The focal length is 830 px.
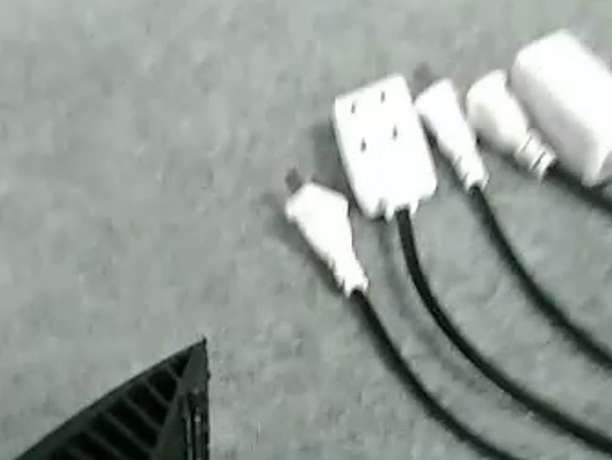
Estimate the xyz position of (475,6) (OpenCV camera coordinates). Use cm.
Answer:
(7.2, -9.6, 36.3)

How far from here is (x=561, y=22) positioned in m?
0.344

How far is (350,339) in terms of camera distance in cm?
27.3

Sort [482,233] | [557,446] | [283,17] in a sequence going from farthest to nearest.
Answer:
1. [283,17]
2. [482,233]
3. [557,446]

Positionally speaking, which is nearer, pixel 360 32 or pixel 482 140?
pixel 482 140

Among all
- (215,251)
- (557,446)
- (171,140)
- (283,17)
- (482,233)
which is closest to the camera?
(557,446)

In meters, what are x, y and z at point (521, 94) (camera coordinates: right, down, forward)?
(0.075, -0.047, 0.298)

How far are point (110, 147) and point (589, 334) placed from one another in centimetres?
21.3

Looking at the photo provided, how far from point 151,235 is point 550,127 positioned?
0.499ft

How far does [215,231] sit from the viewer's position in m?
0.316

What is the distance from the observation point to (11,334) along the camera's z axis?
30.7 cm

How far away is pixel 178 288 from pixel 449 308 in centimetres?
9.8

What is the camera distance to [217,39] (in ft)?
1.287

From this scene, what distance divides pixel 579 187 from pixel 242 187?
0.124m

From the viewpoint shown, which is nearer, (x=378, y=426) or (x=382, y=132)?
(x=378, y=426)

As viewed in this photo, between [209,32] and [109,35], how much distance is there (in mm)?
57

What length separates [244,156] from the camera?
1.110 feet

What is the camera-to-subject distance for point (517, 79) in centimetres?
29.9

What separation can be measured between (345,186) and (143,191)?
0.281 feet

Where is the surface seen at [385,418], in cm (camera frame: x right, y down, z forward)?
(2.4, 5.7, 25.3)

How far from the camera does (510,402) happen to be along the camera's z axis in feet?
0.812

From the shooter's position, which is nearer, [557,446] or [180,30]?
[557,446]

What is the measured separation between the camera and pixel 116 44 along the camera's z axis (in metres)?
0.410
